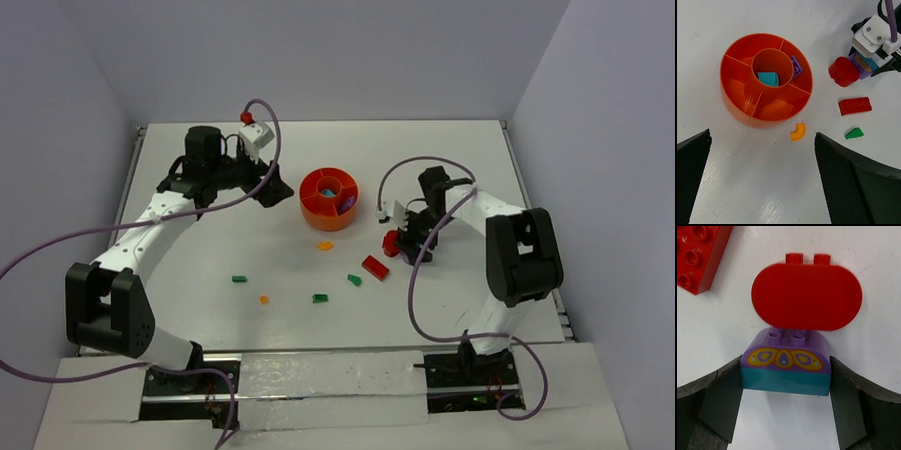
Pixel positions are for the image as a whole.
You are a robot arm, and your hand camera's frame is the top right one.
Q1. Can you tell me the distance from the gripper's fingers to the teal block @ [768, 78]?
A1. 16.4 centimeters.

Q2. How far must the arm move sideways so the gripper is aligned with the orange divided bowl @ [732, 94]?
A2. Left by 6.3 centimeters.

Q3. How much approach distance remains between the fingertips and the orange divided bowl @ [732, 94]?
A3. 15.8 centimeters.

